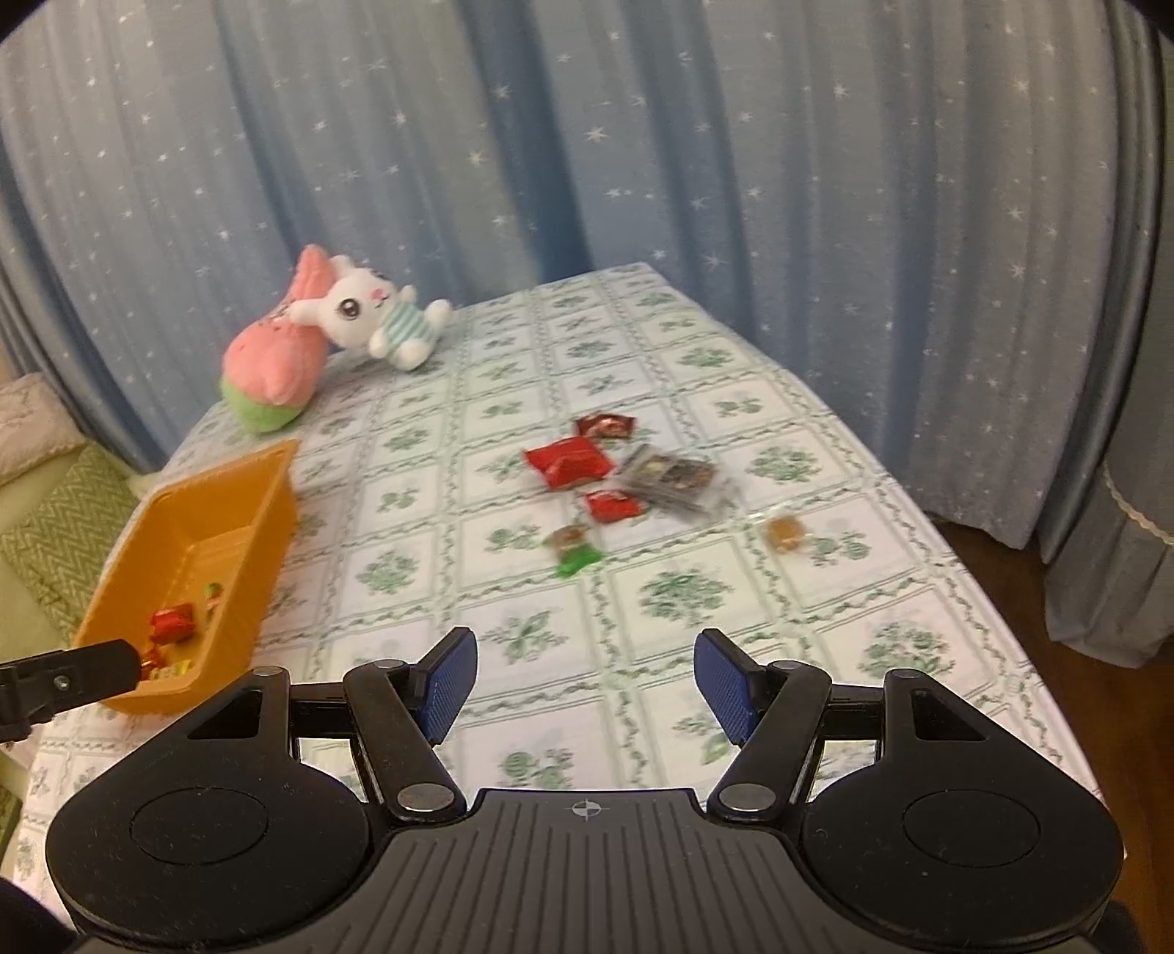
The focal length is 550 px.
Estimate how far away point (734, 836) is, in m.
0.050
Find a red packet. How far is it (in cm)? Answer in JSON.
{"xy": [609, 505], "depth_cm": 37.1}
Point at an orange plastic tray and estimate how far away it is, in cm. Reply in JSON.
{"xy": [221, 525], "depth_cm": 47.4}
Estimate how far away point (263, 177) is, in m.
0.760
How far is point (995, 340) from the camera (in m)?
0.841
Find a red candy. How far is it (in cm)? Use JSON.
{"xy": [569, 461], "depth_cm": 39.8}
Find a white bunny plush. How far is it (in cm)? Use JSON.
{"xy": [360, 312], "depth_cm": 58.8}
